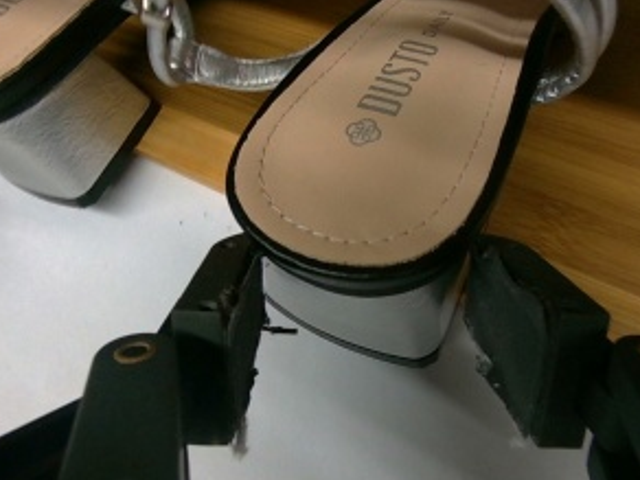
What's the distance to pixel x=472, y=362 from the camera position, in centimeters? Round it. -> The depth is 14 cm.
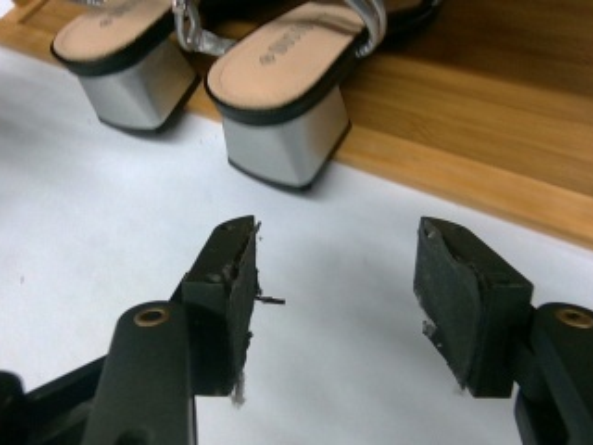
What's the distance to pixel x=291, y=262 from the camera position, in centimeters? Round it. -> The depth is 19 cm.
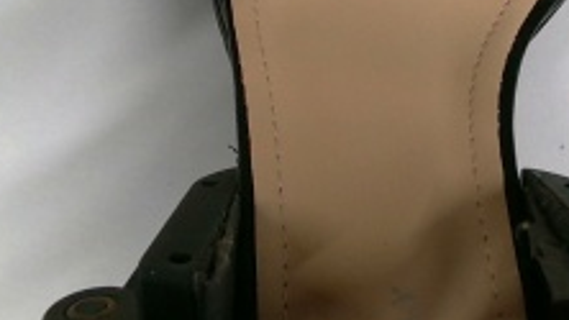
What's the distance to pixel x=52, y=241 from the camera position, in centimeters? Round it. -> The depth is 16 cm.
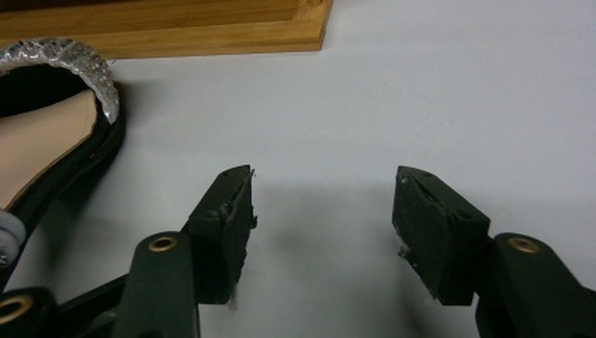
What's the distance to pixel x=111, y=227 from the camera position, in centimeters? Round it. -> The depth is 14 cm.
